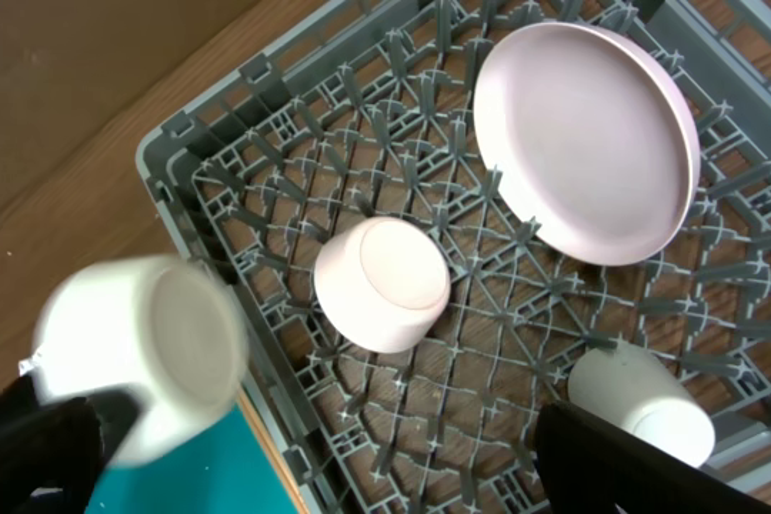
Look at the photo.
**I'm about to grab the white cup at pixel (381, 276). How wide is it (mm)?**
112 mm

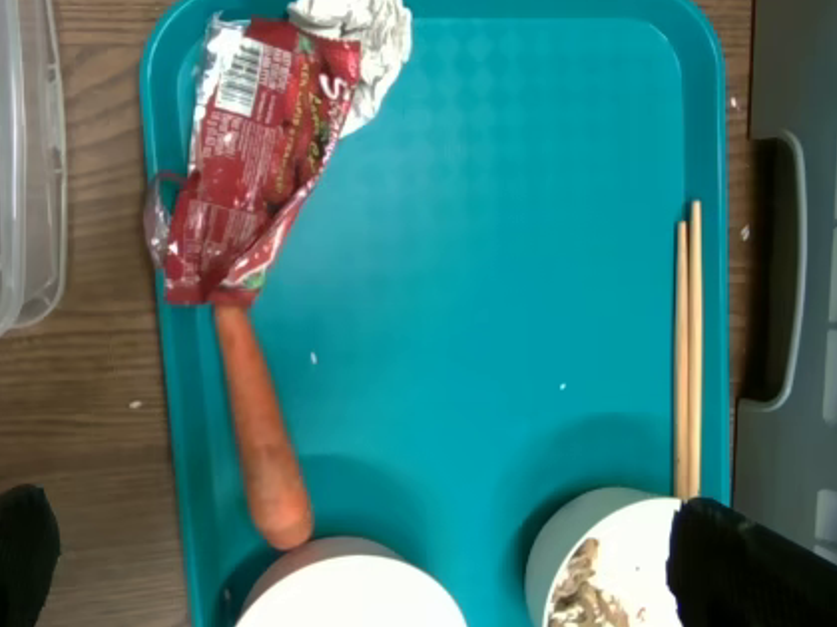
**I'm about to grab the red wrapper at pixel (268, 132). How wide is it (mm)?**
58 mm

